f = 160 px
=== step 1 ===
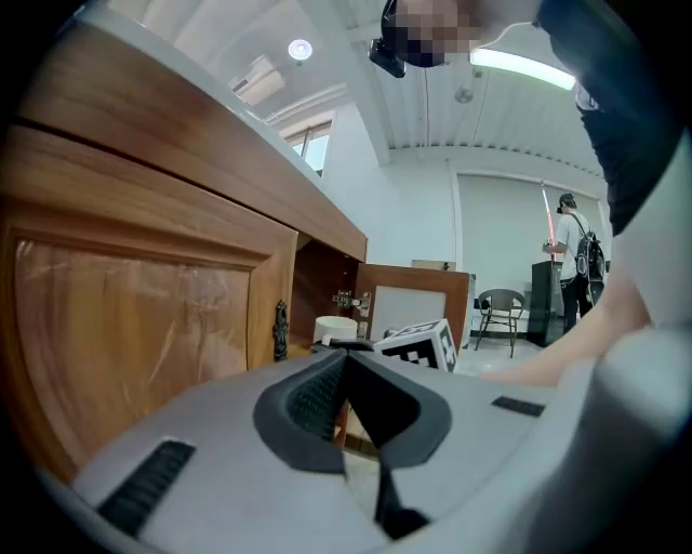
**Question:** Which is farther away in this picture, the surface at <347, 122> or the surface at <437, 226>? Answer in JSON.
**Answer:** {"result": "surface at <347, 122>"}

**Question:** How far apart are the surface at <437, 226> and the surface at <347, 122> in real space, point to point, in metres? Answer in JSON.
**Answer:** {"result_m": 3.03}

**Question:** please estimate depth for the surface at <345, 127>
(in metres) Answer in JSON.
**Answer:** {"result_m": 2.83}

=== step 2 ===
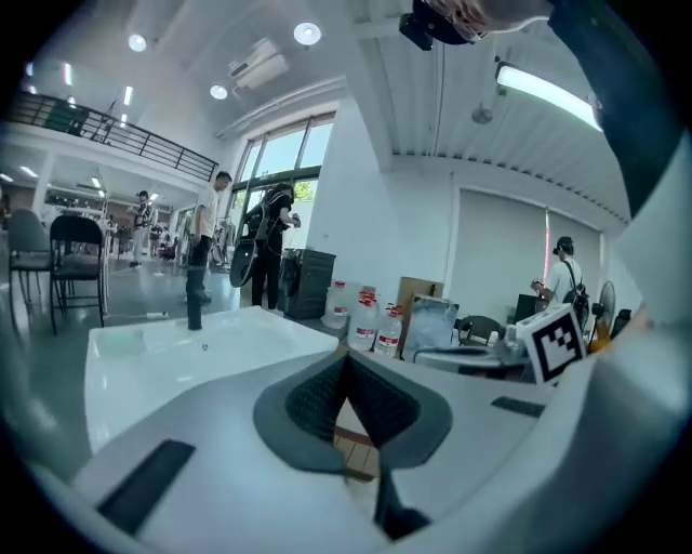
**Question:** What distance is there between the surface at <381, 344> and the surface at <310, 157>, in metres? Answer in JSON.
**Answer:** {"result_m": 3.95}

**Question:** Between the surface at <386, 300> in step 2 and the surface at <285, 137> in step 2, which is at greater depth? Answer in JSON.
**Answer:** {"result": "surface at <285, 137> in step 2"}

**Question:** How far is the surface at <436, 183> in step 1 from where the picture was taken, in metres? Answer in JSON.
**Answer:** {"result_m": 2.13}

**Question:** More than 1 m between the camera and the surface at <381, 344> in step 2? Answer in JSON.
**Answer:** {"result": true}

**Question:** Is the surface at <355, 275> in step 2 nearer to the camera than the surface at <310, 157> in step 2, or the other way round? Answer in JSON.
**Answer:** {"result": "surface at <355, 275> in step 2"}

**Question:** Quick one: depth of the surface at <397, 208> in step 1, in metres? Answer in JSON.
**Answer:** {"result_m": 2.34}

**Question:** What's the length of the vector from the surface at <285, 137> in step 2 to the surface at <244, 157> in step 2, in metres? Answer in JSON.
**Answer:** {"result_m": 1.69}

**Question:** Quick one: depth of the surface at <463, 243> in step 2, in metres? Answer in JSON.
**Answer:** {"result_m": 2.06}

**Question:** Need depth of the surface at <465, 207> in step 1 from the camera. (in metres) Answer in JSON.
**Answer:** {"result_m": 2.04}

